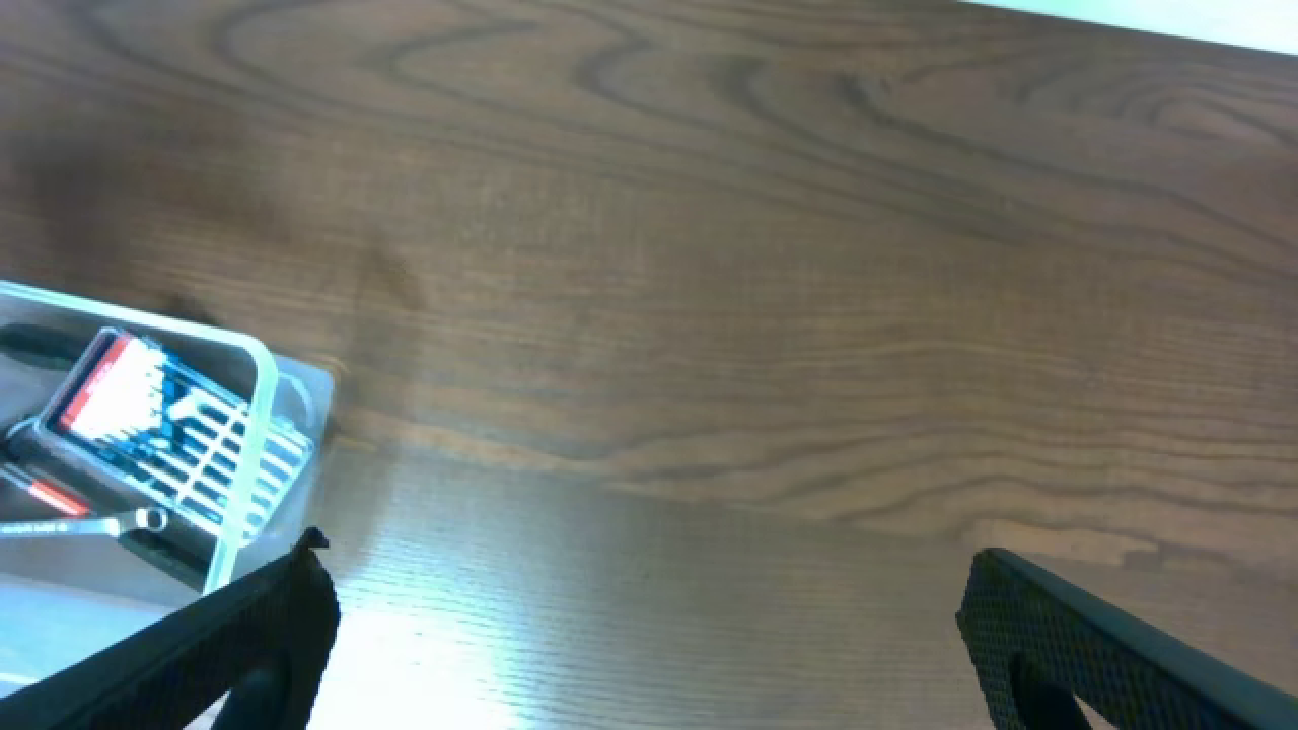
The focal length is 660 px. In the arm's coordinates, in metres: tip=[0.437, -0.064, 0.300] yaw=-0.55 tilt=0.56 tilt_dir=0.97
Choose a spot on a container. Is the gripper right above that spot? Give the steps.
Container: pixel (209, 463)
Going straight down, the gripper lands at: (629, 484)
Error right in the picture: about -0.239 m
Error up in the picture: about 0.012 m
Picture right, in the arm's axes = (cos(yaw), sin(yaw)) = (cos(-0.55), sin(-0.55)) = (0.853, -0.523)
Picture up, in the arm's axes = (-sin(yaw), cos(yaw)) = (0.523, 0.853)
Move = error right * picture right + error up * picture up = -0.239 * (0.853, -0.523) + 0.012 * (0.523, 0.853) = (-0.198, 0.135) m
New position = tip + move = (0.437, -0.064) + (-0.198, 0.135) = (0.239, 0.071) m
Length of the move = sqrt((-0.198)^2 + 0.135^2) = 0.240 m
Lined up (within 0.02 m)? 0.240 >= 0.02, so no
